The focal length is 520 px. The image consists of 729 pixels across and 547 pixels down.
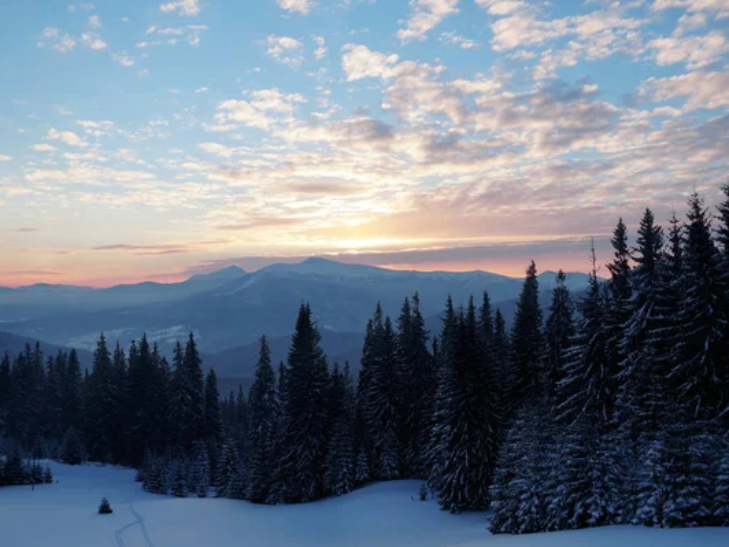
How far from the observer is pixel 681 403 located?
27.9 m

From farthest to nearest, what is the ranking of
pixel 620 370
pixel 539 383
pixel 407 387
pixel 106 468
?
1. pixel 106 468
2. pixel 407 387
3. pixel 539 383
4. pixel 620 370

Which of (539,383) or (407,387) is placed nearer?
(539,383)

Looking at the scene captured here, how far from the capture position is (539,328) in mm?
51686

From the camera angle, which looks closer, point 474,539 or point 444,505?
point 474,539

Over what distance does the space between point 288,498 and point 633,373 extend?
36.0m

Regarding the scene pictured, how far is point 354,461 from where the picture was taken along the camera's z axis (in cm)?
5458

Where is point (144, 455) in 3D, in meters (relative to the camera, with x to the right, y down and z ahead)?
(-32.15, 26.74, 77.74)

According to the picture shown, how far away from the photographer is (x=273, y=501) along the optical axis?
52771 mm

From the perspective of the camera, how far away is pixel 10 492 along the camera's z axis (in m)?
56.2

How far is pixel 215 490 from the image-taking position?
67244mm

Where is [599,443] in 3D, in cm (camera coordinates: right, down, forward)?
(1251, 906, 2747)

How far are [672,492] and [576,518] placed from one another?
5375 mm

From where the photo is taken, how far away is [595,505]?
1001 inches

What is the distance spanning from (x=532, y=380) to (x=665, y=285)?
15395mm

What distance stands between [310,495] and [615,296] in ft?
113

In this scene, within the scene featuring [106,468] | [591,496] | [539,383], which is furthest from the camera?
[106,468]

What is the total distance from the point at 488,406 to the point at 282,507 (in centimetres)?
2181

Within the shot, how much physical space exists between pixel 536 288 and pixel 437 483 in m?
41.5

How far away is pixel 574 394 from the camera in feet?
128

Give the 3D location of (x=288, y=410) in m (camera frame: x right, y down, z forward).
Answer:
(-7.93, 14.38, 55.08)

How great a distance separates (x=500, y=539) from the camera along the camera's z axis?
972 inches

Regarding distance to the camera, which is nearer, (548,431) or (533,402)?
(548,431)
